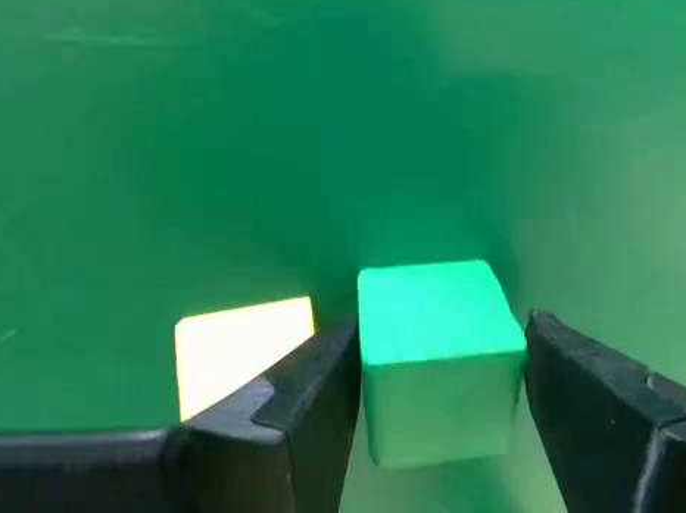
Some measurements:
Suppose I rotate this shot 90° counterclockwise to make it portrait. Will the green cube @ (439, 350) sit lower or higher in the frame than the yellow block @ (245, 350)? Higher.
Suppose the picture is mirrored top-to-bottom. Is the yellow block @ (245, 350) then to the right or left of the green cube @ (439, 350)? Left.
